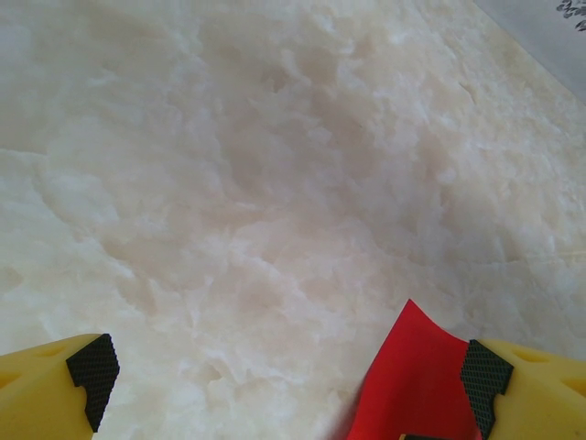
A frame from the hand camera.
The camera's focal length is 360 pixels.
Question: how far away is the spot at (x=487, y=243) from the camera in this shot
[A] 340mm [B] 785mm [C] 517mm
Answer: A

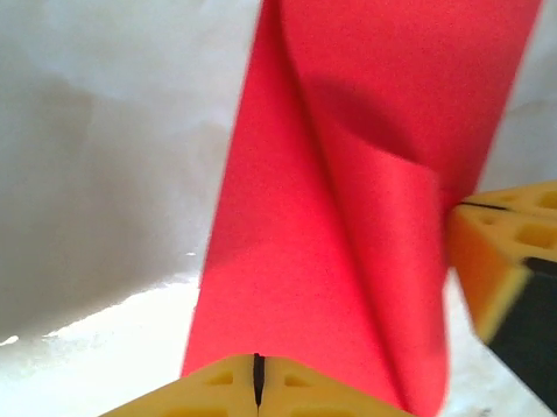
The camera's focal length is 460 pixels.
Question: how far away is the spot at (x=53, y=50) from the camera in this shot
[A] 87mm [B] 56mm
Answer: A

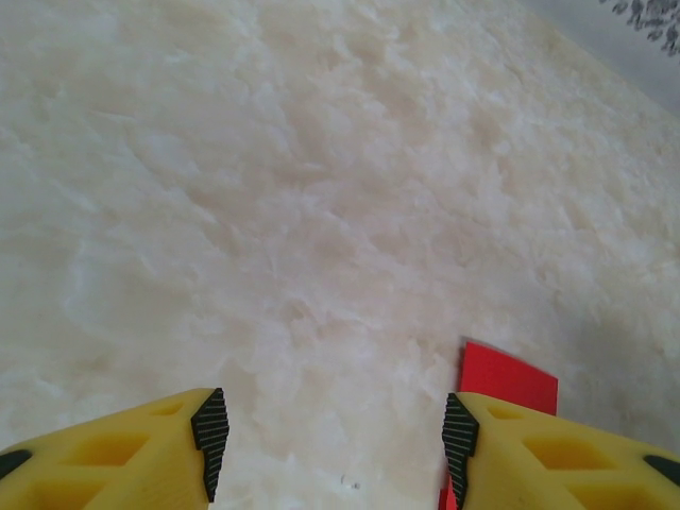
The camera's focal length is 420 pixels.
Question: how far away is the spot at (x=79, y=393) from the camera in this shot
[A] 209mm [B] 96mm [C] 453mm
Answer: A

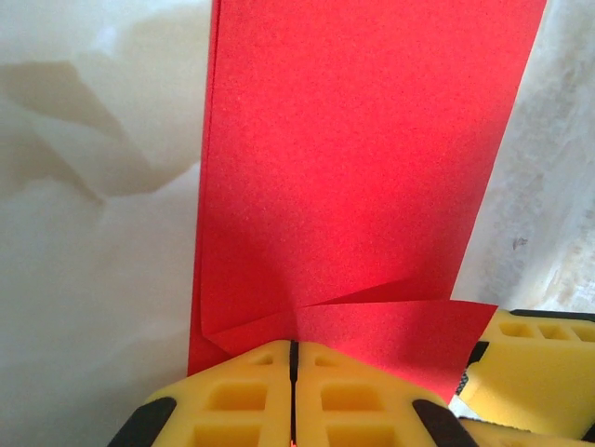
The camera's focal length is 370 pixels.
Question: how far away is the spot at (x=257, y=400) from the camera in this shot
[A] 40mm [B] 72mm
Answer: B

